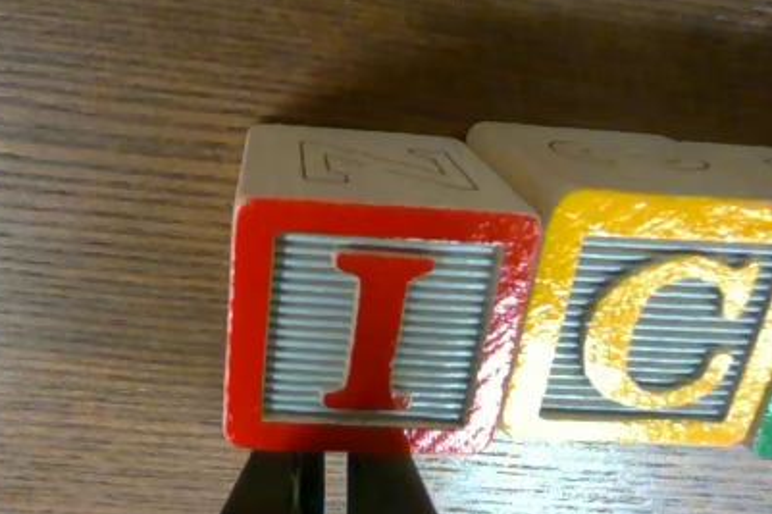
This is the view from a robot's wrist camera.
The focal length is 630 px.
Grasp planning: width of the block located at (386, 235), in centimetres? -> It measures about 2.9 cm.
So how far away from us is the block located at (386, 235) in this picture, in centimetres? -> Close to 5.9 cm.
